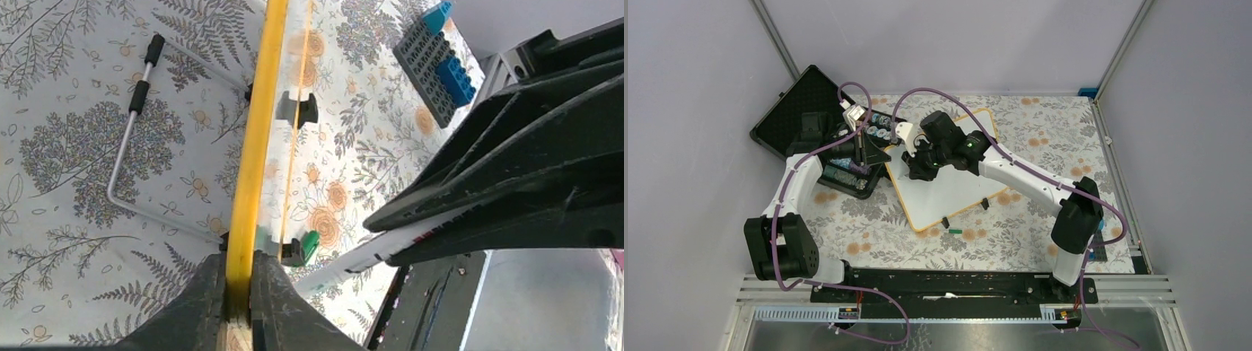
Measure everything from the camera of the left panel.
[INFO] fingertip distance (the whiteboard seen at 264,110): 4.8 centimetres
